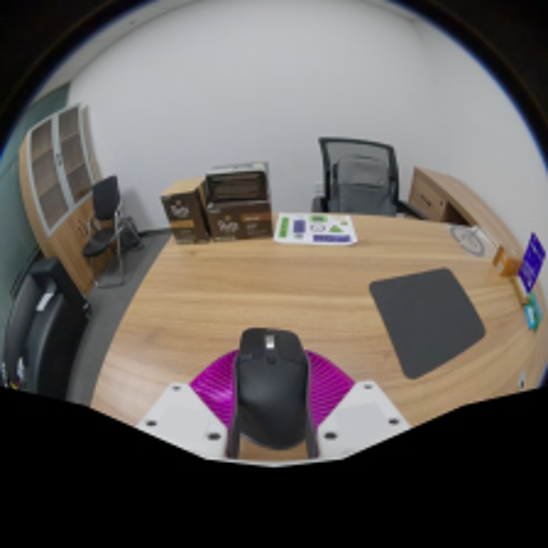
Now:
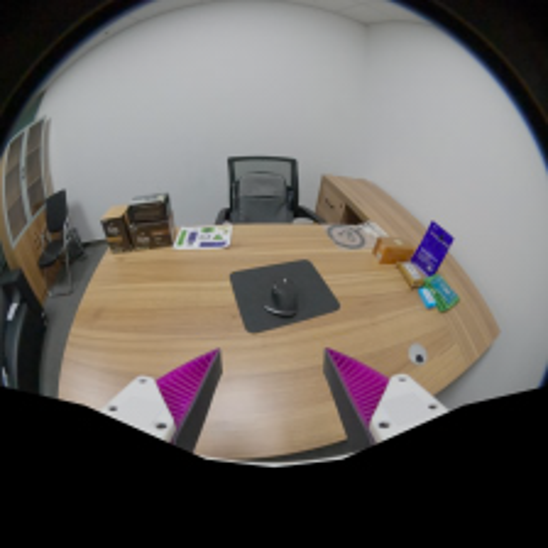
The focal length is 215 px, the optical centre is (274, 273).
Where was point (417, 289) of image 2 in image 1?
[525, 307]
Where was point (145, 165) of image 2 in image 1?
[212, 148]
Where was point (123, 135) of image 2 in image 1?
[183, 117]
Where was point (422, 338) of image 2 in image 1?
[526, 363]
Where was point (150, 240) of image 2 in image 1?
[239, 228]
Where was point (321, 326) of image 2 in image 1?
[474, 359]
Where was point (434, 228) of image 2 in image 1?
[533, 240]
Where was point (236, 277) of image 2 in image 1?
[377, 290]
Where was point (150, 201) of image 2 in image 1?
[242, 171]
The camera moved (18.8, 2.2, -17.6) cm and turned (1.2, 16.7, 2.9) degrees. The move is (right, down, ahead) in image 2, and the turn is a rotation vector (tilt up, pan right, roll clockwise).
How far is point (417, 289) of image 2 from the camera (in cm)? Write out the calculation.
In image 1: (525, 307)
Lens distortion: too large to triangulate
Depth by eye: about 62.9 cm
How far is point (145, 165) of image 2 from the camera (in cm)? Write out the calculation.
In image 1: (212, 148)
Lens distortion: too large to triangulate
Depth by eye: about 142.2 cm
